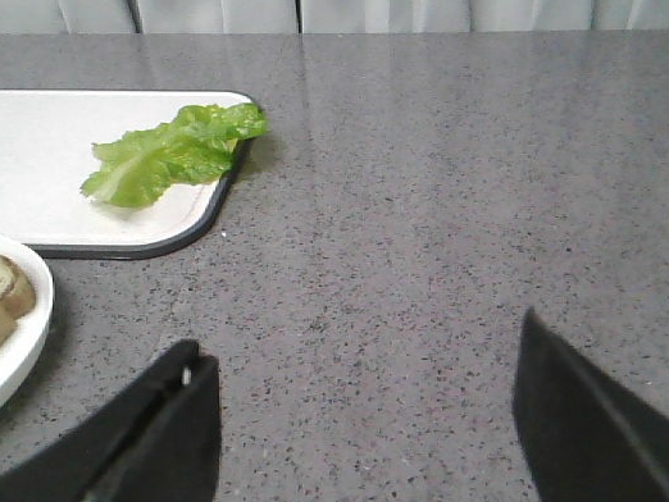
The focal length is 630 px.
Question: Distance from the jaw tips to the lettuce along the approach axis?
Answer: 36.5 cm

Question: The lettuce sideways from the fingers: how far?
Answer: left: 12.9 cm

